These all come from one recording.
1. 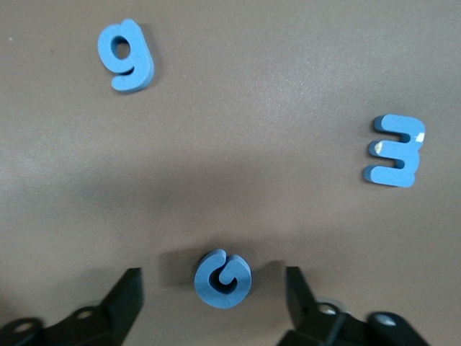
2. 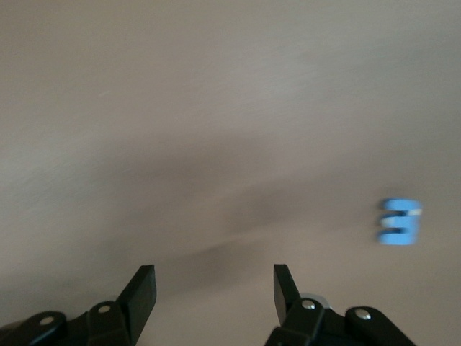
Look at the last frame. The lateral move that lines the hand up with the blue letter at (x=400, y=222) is 0.14 metres right.
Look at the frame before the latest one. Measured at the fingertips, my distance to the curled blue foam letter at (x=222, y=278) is 0.01 metres.
